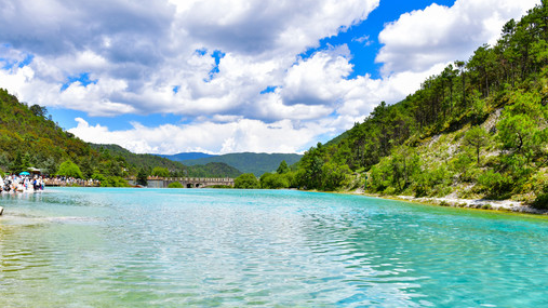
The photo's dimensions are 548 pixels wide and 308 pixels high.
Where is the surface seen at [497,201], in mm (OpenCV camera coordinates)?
(30776, 6585, 50296)

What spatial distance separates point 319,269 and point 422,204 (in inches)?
2119

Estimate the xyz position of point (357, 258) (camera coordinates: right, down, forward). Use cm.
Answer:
(362, 460, 1562)

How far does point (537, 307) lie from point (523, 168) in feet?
160

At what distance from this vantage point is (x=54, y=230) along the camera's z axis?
66.1 feet

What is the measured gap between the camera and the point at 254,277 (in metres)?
11.9

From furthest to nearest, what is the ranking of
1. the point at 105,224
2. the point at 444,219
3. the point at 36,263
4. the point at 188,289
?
1. the point at 444,219
2. the point at 105,224
3. the point at 36,263
4. the point at 188,289

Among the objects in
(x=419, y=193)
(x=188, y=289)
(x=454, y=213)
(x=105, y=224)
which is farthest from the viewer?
(x=419, y=193)

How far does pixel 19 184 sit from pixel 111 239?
64.6 metres

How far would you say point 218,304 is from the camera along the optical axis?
359 inches

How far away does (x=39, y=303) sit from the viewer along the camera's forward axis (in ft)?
27.7

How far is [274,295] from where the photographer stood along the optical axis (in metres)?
10.0

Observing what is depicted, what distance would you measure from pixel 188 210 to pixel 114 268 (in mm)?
28861

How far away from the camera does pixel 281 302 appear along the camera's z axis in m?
9.51

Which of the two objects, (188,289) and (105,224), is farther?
(105,224)

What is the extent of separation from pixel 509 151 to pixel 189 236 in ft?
218

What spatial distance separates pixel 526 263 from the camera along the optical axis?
15788 mm

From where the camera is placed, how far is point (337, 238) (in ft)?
70.0

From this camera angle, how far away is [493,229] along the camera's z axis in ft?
90.0

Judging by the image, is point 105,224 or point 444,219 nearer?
point 105,224

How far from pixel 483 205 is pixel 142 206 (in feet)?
151

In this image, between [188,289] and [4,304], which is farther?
[188,289]

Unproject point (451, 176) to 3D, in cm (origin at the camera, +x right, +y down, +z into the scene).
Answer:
(3492, 452, 7166)
